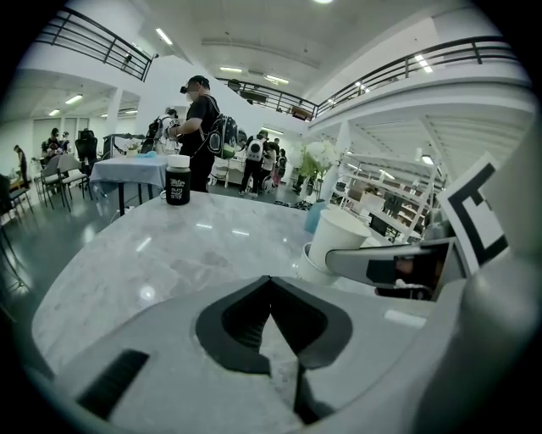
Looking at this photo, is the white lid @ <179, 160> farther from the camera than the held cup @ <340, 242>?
Yes
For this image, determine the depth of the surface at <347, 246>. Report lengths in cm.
12.9 centimetres, roughly.
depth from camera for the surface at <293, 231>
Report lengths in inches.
That's 16.7 inches.
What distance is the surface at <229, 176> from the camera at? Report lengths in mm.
3115 millimetres or so.
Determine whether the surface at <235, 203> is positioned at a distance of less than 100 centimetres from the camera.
Yes
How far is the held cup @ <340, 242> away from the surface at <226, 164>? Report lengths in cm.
Somewhere around 327.8 centimetres.
